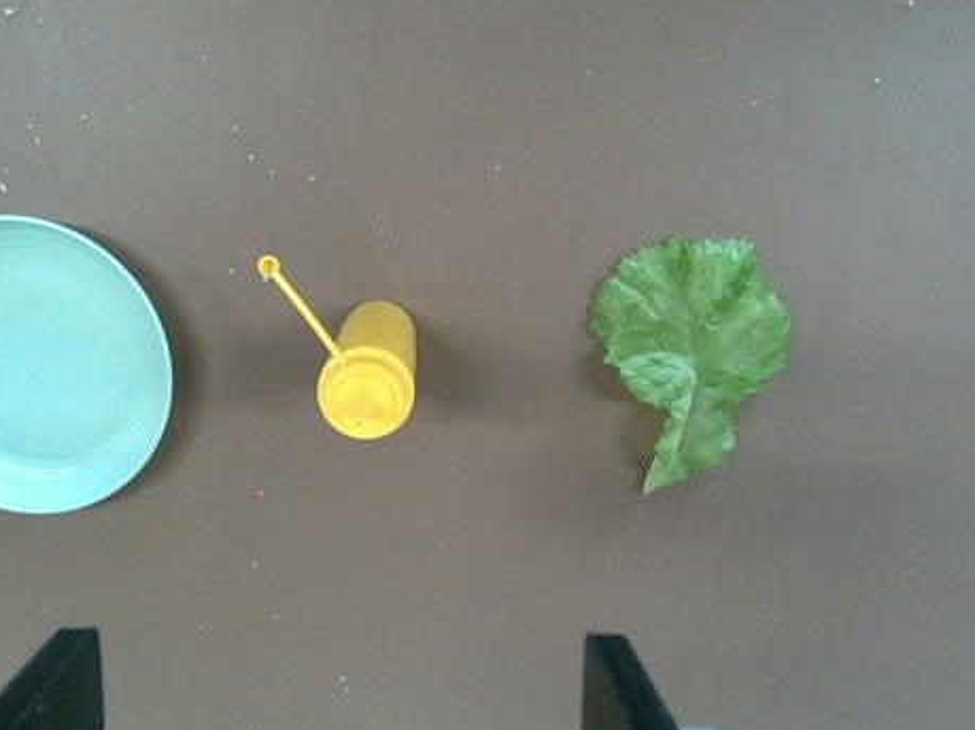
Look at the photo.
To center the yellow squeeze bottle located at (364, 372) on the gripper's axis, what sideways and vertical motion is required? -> Left by 0.6 cm; up by 2.4 cm
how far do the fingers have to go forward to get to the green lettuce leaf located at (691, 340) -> About 36.3 cm
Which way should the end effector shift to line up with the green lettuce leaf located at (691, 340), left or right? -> Right
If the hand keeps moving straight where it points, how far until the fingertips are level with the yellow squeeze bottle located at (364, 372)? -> About 23.3 cm
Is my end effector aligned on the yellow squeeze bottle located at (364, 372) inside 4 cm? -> Yes
